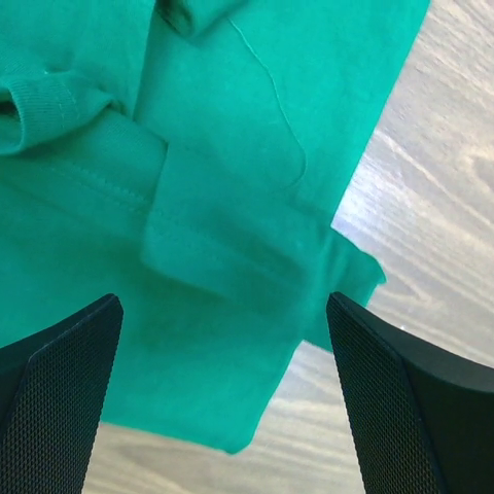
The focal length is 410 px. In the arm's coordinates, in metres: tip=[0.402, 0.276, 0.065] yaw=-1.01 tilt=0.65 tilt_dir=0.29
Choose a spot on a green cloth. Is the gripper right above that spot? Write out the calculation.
Green cloth: pixel (98, 149)
Where the gripper would land: (213, 282)
Error right in the picture ≈ -0.041 m
Error up in the picture ≈ 0.055 m
Picture right, in the arm's axes = (cos(yaw), sin(yaw)) = (cos(-1.01), sin(-1.01)) = (0.532, -0.847)
Picture up, in the arm's axes = (-sin(yaw), cos(yaw)) = (0.847, 0.532)
Move = error right × picture right + error up × picture up = -0.041 × (0.532, -0.847) + 0.055 × (0.847, 0.532) = (0.025, 0.064) m
New position = tip + move = (0.402, 0.276) + (0.025, 0.064) = (0.427, 0.340) m
Length of the move = √(0.025² + 0.064²) = 0.069 m
Lined up (within 0.02 m)? 0.069 ≥ 0.02, so no
